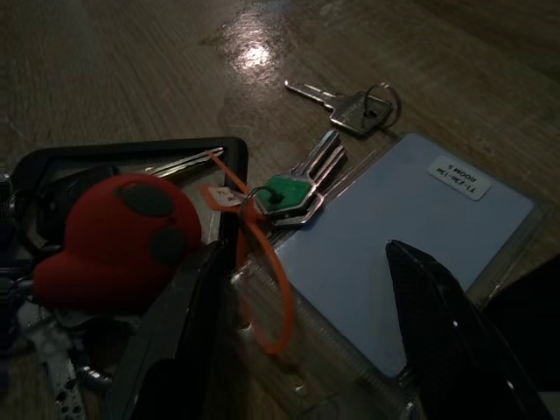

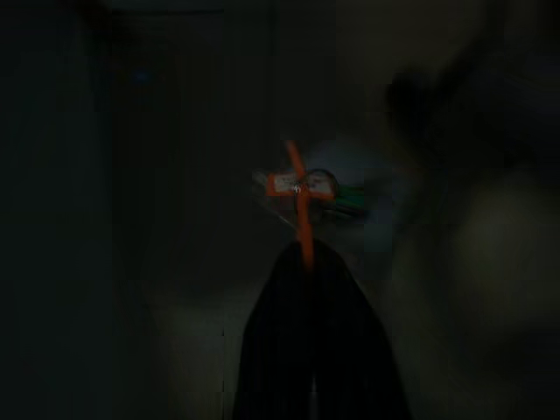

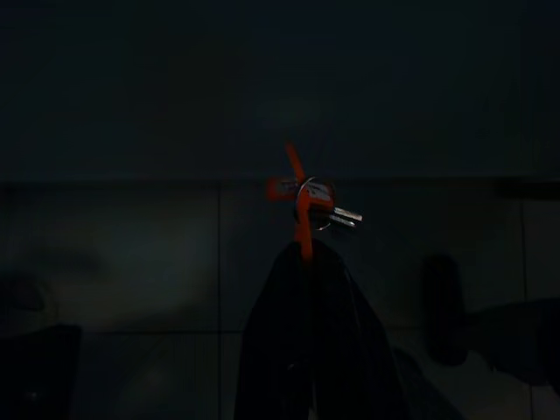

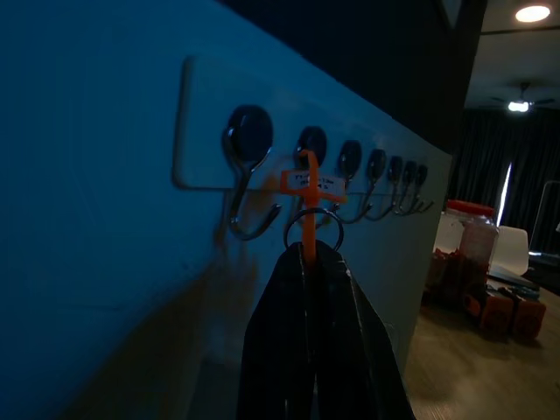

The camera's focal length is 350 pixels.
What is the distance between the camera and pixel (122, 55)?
3.0 inches

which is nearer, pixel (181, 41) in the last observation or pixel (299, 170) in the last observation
pixel (181, 41) in the last observation

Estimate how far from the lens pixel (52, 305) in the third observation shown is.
23.9 inches

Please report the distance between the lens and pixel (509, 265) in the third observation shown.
24.9 inches

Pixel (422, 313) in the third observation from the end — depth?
32.2 inches

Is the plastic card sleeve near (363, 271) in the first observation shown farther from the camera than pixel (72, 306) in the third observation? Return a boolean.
false

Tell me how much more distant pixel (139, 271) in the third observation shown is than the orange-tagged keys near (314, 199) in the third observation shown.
20.0 inches

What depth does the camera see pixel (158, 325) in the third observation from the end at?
34.7 inches

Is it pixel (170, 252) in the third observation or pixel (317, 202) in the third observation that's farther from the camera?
pixel (170, 252) in the third observation

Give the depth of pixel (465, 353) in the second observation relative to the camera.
32.8 inches

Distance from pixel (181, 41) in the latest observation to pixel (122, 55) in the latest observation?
0.6 inches

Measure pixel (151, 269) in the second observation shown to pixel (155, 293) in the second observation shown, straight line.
2.6 inches

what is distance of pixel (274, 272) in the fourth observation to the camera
3.4 inches

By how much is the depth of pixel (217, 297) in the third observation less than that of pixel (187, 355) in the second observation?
11.6 inches

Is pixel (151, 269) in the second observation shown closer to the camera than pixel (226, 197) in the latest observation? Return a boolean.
false

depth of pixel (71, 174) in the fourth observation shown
2.9 inches

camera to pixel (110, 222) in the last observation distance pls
3.3 inches

